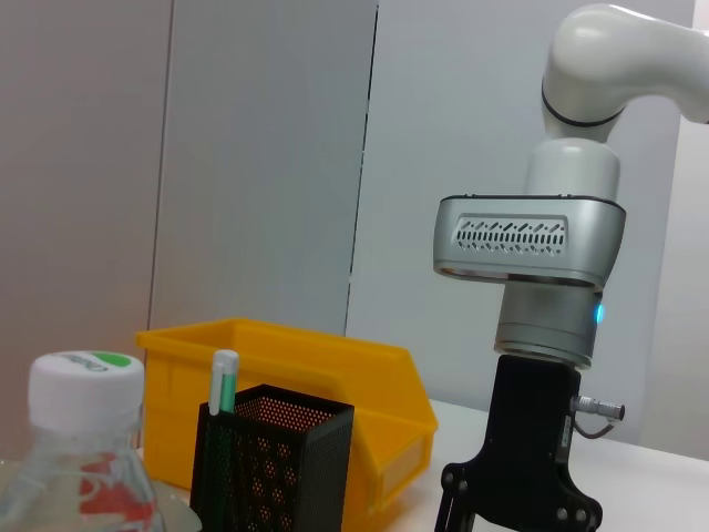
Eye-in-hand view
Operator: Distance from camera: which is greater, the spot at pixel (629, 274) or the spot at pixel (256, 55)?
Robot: The spot at pixel (629, 274)
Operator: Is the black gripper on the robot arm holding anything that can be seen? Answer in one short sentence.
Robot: No object can be seen in the gripper, though its lower end is cut off by the edge of the photo.
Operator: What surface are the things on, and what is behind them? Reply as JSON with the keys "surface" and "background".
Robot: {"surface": "white tabletop", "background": "plain grey-white panels"}
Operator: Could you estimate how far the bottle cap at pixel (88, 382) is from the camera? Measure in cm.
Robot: 18.9 centimeters
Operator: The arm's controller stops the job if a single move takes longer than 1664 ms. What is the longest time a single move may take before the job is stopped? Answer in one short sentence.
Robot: A single move may take up to 1664 ms.
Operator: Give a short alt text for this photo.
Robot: Robot arm beside a yellow bin, pen holder and bottle
